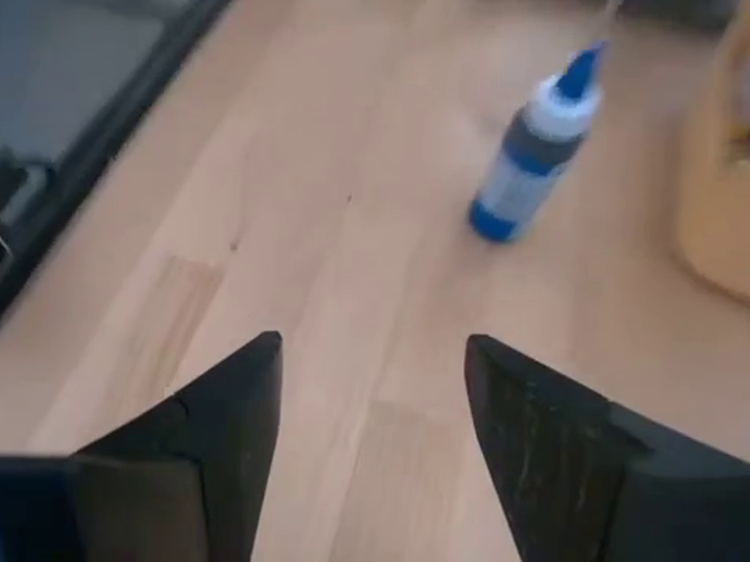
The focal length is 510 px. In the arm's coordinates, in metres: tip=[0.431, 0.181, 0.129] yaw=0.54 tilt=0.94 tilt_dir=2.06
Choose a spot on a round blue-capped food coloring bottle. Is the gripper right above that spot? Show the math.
Round blue-capped food coloring bottle: pixel (550, 125)
Spot straight below the gripper: (329, 490)
Error right in the image ≈ 0.094 m
Error up in the image ≈ 0.142 m
Image right, in the arm's axes = (cos(yaw), sin(yaw)) = (cos(0.54), sin(0.54)) = (0.858, 0.514)
Image up, in the arm's axes = (-sin(yaw), cos(yaw)) = (-0.514, 0.858)
Move = error right × image right + error up × image up = 0.094 × (0.858, 0.514) + 0.142 × (-0.514, 0.858) = (0.008, 0.170) m
Target = tip + move = (0.431, 0.181) + (0.008, 0.170) = (0.439, 0.351) m
Length of the move = √(0.008² + 0.170²) = 0.170 m
Lined up (within 0.02 m)? 0.170 ≥ 0.02, so no
